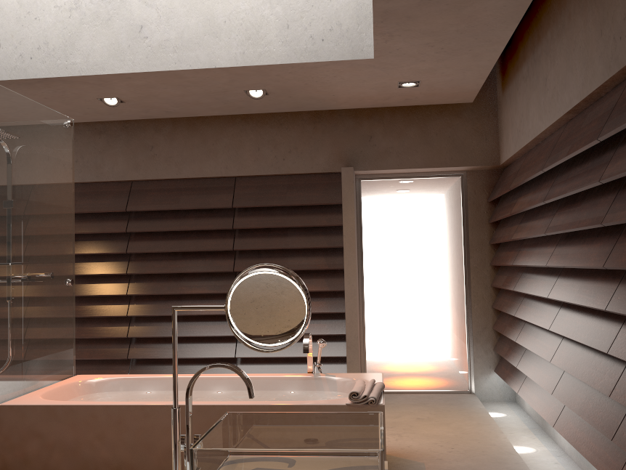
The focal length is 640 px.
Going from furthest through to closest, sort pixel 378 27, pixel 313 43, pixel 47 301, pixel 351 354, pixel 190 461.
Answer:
1. pixel 351 354
2. pixel 313 43
3. pixel 47 301
4. pixel 378 27
5. pixel 190 461

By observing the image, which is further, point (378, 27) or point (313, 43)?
point (313, 43)

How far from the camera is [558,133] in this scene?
3.99 m

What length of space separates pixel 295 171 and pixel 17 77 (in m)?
2.37

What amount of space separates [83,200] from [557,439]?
174 inches

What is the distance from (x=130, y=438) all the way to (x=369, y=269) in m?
3.12

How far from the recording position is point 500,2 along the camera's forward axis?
329 cm

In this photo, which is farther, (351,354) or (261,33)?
(351,354)

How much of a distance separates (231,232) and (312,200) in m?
0.80

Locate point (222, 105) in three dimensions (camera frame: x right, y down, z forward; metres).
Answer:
(-0.74, -1.06, 5.25)

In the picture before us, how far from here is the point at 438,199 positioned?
5.89 m

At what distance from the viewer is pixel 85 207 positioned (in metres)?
5.88

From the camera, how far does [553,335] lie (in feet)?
13.2

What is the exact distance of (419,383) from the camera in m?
5.84

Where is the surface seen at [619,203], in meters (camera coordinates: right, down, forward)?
(1.31, -0.14, 2.78)

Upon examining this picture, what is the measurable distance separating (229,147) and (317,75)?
1580 mm

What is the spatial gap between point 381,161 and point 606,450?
3.21 meters

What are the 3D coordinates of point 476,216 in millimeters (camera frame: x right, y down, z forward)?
(1477, -171, 5821)

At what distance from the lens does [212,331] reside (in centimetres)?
570

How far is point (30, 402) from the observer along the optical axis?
11.0 feet

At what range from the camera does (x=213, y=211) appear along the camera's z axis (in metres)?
5.83

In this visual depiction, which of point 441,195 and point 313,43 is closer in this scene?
point 313,43

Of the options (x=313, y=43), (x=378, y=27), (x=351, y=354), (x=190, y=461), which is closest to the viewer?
(x=190, y=461)
